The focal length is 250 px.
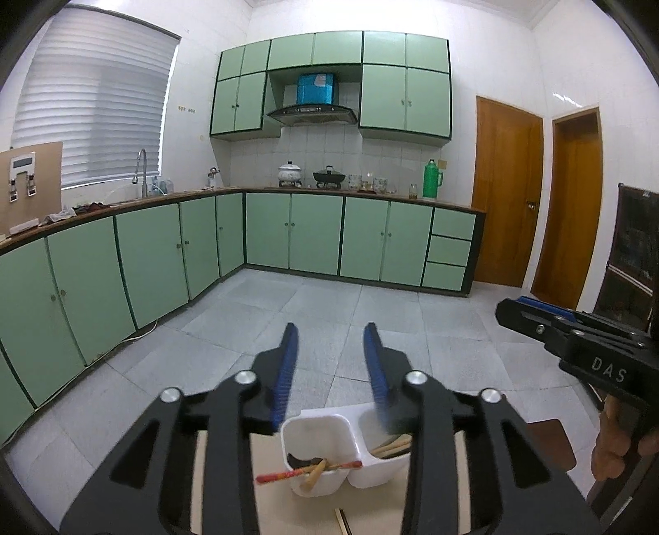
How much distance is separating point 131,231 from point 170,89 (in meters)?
1.45

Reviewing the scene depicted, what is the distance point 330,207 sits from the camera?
6.665ft

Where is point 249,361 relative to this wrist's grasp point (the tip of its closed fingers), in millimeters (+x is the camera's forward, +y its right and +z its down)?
(1024, -402, 422)

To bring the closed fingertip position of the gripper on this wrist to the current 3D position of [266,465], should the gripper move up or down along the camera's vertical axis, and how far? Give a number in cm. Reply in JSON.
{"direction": "down", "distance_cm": 23.6}

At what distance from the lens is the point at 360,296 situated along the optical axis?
6.436 ft

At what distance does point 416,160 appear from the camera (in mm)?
2224

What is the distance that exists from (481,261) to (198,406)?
9.357ft

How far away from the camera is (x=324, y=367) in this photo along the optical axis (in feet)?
3.86

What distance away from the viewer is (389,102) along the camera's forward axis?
1714 mm

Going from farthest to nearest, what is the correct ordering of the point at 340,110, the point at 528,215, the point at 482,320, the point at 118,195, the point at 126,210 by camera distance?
the point at 528,215
the point at 340,110
the point at 482,320
the point at 118,195
the point at 126,210

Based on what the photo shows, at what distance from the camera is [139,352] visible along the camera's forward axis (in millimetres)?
1036

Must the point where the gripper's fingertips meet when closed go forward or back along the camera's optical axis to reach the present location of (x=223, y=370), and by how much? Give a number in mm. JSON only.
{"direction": "forward", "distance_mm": 935}

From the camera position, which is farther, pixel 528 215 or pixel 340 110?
pixel 528 215

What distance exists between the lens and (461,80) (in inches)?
70.53

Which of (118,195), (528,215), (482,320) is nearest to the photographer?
(118,195)

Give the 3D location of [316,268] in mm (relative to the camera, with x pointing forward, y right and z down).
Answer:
(2252, -120, -6)

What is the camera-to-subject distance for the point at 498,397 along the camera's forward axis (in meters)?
0.06

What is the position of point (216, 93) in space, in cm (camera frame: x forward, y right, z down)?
(196.8, -119.1, -184.0)

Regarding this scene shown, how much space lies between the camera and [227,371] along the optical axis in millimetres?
1062

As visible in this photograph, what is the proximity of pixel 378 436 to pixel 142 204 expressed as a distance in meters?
1.48

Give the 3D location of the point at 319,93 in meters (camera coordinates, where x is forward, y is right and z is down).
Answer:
(1.934, -0.102, -1.633)

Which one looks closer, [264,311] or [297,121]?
[264,311]

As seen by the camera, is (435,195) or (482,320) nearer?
(482,320)

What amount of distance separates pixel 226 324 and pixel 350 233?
120.1cm

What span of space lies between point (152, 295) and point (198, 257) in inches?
19.28

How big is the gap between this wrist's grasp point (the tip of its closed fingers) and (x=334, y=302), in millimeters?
1731

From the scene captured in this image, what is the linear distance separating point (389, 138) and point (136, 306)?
2.43m
